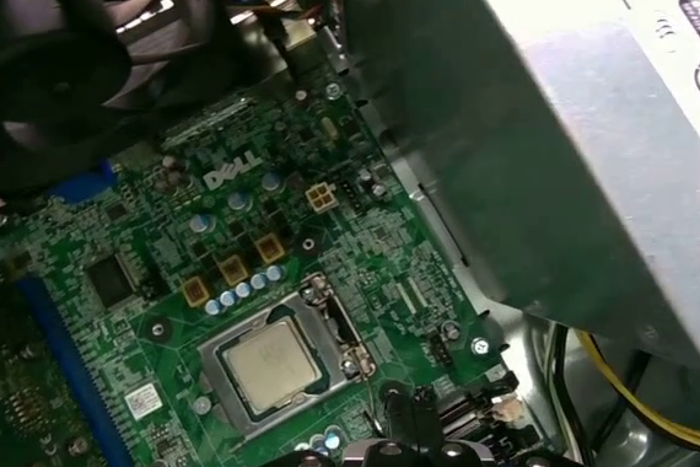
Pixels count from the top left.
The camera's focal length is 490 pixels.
The small square silver-topped cpu @ 272,365: how wide? Answer: 0.033 m.
As seen in the photo, which lies farther from the camera: the green motherboard @ 257,274 or the fan? Answer: The green motherboard.
